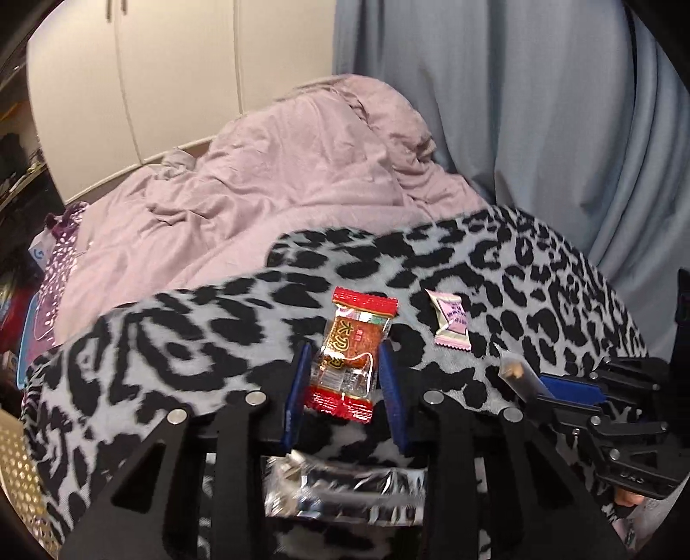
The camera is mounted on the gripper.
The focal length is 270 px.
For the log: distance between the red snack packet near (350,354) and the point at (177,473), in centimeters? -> 9.3 centimeters
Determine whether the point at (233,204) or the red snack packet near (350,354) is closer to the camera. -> The red snack packet near (350,354)
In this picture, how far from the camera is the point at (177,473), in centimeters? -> 4.4 centimeters
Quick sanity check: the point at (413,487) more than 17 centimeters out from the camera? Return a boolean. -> False
